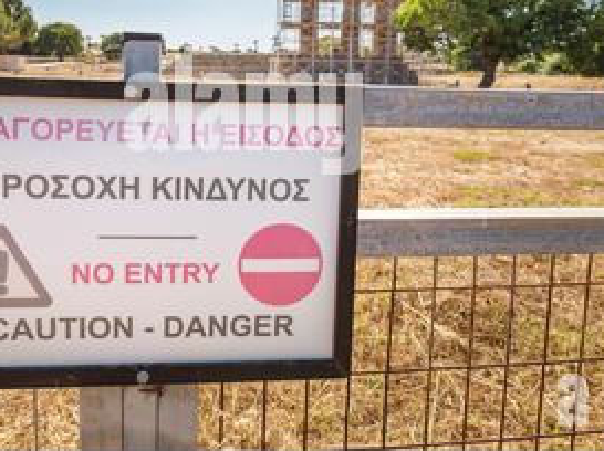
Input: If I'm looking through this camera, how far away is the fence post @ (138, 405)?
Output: 1.069 metres
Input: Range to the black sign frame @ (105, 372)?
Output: 0.991 metres
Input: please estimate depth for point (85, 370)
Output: 0.985 metres
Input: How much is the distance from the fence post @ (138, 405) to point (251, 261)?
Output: 0.308 metres
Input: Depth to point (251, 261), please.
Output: 1.005 metres
